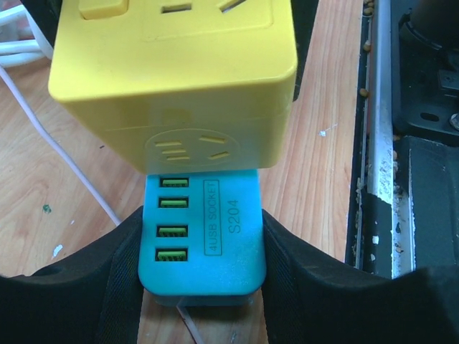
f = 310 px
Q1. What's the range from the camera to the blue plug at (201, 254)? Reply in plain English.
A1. Depth: 0.116 m.

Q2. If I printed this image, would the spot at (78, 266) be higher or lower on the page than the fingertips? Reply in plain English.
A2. In the image, the spot at (78, 266) appears lower than the fingertips.

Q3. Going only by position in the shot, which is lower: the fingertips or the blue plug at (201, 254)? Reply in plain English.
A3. The blue plug at (201, 254) is lower in the shot.

